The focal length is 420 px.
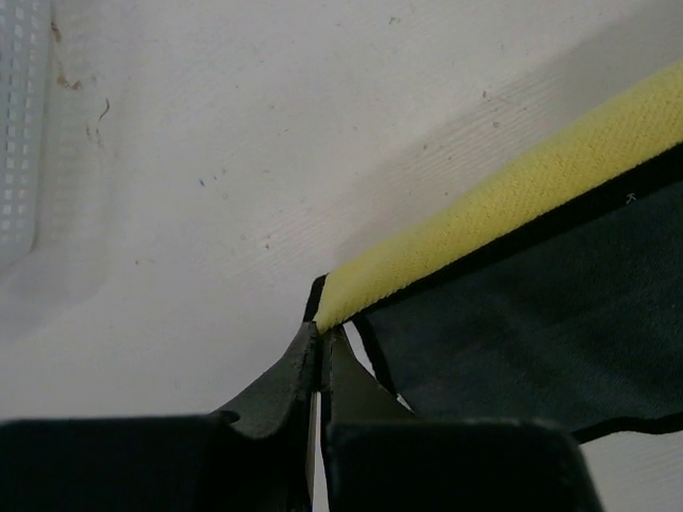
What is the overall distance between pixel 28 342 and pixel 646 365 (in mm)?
429

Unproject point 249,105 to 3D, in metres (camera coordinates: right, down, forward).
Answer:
(-0.064, -0.100, 0.269)

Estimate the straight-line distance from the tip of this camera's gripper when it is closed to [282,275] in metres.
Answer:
0.133

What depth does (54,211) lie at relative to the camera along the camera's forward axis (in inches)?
12.11

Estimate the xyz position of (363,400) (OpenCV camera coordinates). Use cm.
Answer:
(0.3, 2.7, 8.0)

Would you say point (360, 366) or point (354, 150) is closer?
point (360, 366)

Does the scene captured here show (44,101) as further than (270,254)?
Yes

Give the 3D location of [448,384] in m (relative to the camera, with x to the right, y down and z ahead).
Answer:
(0.063, 0.078, 0.259)

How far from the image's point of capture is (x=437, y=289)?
9.82 inches

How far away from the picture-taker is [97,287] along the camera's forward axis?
0.307 metres

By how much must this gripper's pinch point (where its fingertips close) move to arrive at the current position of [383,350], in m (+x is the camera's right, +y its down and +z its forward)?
(0.030, 0.033, 0.113)

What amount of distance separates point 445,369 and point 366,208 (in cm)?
11.1

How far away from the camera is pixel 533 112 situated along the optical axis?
235mm

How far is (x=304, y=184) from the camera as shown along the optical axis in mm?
267

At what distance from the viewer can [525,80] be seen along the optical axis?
23.4 centimetres

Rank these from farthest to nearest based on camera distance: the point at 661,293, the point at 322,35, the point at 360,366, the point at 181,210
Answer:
1. the point at 181,210
2. the point at 322,35
3. the point at 661,293
4. the point at 360,366

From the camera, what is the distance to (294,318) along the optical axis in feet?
0.911

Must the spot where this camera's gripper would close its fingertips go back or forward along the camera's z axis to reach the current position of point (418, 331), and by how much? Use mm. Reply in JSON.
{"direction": "forward", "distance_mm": 107}

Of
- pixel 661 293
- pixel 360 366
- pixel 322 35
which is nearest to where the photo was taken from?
pixel 360 366

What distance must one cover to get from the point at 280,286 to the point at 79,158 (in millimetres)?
177

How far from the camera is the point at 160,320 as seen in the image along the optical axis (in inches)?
11.76

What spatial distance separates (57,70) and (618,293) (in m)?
0.395

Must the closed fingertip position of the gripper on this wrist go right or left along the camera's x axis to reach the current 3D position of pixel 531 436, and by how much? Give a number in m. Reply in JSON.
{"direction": "right", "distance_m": 0.023}

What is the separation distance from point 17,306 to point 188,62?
233mm

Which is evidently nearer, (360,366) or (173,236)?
(360,366)

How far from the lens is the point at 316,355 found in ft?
0.364

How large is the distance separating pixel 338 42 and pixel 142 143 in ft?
0.495
